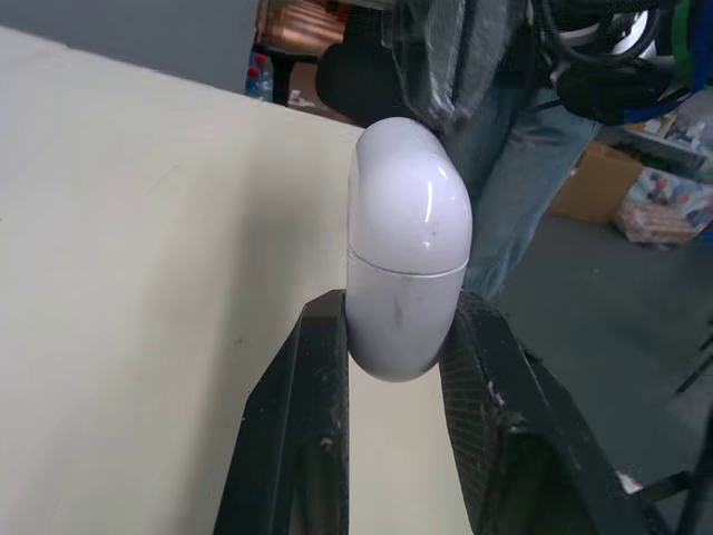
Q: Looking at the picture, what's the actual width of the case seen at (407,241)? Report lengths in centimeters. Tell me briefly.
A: Maybe 2.0 centimeters.
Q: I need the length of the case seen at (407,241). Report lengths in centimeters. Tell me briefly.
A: Around 4.7 centimeters long.
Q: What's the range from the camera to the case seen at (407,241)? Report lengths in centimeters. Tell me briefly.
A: Roughly 6.7 centimeters.
